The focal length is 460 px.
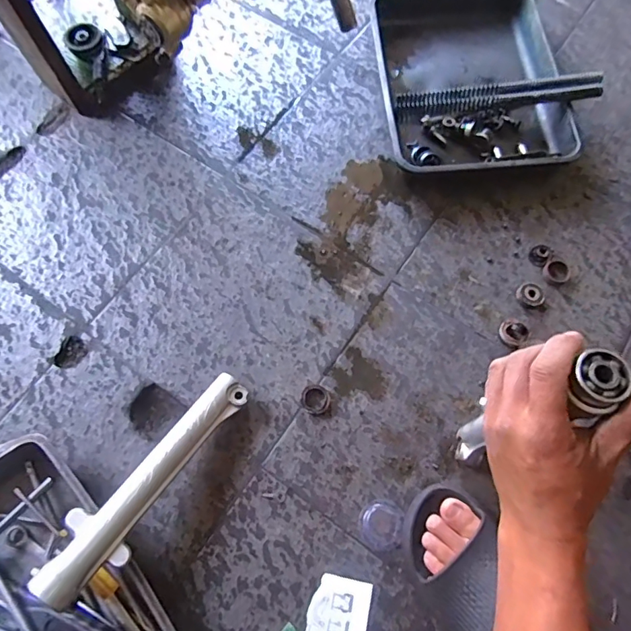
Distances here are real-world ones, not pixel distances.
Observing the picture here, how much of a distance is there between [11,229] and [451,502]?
27.36 inches

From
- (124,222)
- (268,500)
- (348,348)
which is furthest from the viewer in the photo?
(124,222)

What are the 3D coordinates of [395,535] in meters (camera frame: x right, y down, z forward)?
(0.091, 0.252, 0.530)

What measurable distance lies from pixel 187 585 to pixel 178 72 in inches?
29.55

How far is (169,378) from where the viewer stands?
1.960ft

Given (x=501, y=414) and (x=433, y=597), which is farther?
(x=433, y=597)

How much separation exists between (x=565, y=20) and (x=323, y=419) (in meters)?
0.800

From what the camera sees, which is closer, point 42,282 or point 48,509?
point 48,509

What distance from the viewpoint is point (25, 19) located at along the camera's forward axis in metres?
0.597

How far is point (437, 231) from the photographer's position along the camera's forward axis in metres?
0.666

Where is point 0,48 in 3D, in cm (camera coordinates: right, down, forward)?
(-53.6, -45.5, 78.6)

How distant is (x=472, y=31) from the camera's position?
77.9 centimetres

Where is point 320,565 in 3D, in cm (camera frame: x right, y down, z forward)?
(0.6, 28.2, 52.3)

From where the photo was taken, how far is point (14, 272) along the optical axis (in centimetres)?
64.6

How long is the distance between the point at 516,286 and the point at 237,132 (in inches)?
18.81

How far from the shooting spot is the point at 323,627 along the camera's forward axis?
1.627 ft

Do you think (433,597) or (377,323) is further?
(377,323)

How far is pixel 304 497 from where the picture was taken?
0.547 metres

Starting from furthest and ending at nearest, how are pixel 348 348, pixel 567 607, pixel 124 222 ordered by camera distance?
pixel 124 222
pixel 348 348
pixel 567 607

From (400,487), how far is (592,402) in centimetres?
29.7

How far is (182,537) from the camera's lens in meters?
0.532

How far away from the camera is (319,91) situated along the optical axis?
0.752m

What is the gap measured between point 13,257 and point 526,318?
714mm
